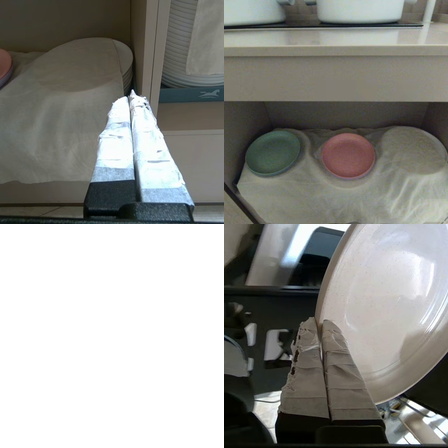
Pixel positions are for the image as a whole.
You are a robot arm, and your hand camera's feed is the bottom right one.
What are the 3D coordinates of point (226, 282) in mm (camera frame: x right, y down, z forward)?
(-226, -113, 393)

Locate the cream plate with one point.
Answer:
(401, 302)

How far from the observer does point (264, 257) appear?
1.292 feet

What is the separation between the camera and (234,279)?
0.398 metres

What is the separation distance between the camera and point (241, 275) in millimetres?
404

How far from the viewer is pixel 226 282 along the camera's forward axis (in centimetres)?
39.4

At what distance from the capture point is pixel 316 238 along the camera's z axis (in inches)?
16.45

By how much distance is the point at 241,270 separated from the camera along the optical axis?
0.392 metres

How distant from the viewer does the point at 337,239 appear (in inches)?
18.11

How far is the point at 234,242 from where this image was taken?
0.563 metres

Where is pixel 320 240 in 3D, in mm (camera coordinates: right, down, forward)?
(-33, -201, 429)
